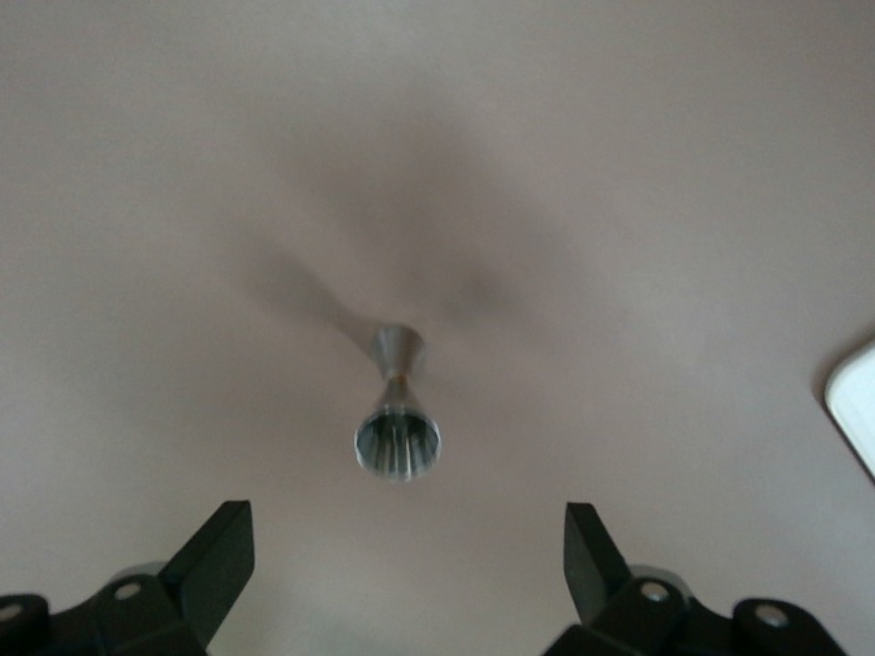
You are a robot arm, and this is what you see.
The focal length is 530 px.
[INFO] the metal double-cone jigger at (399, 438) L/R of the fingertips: left
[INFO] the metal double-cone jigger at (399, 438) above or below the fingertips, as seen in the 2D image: above
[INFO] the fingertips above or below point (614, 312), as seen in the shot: below
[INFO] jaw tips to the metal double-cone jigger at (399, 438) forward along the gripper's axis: 145 mm
